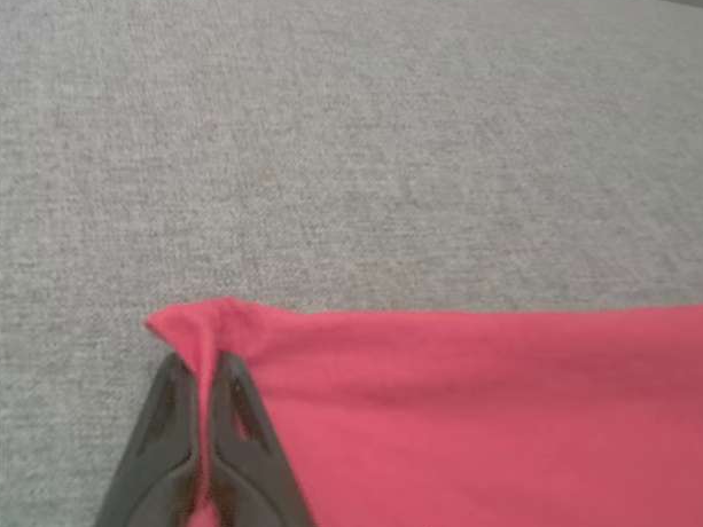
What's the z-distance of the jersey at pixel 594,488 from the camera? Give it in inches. 4.5 inches.
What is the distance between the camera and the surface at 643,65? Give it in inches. 9.2 inches.
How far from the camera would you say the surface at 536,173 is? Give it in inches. 6.5 inches.
